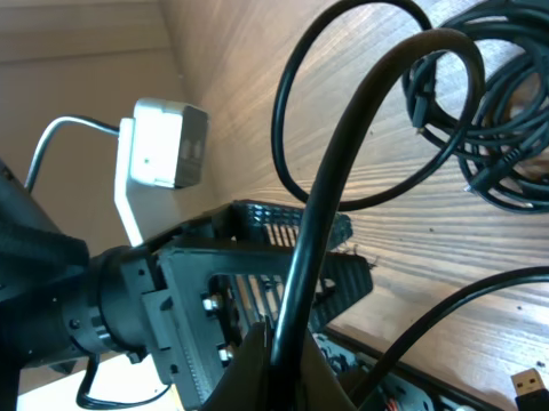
(1) Compute the depth of the point at (203, 333) in camera coordinates. In cm, please. Just the number.
Solution: 14
(2) Compute the depth of the point at (247, 313) in camera coordinates. In cm, please. Just the number.
Solution: 15
(3) Compute the depth of the point at (148, 243) in camera coordinates. In cm, please. Just the number.
Solution: 17
(4) Compute the depth of the point at (357, 34) in camera coordinates. In cm, please. Just the number.
Solution: 34
(5) Compute the depth of the point at (313, 387) in camera coordinates. In cm, please. Just the number.
Solution: 6
(6) Compute the depth of the point at (177, 123) in camera coordinates. In cm, please. Just the number.
Solution: 17
(7) Calculate the distance from the point at (507, 257) to the point at (313, 387). In cm, please. Just the number.
Solution: 27
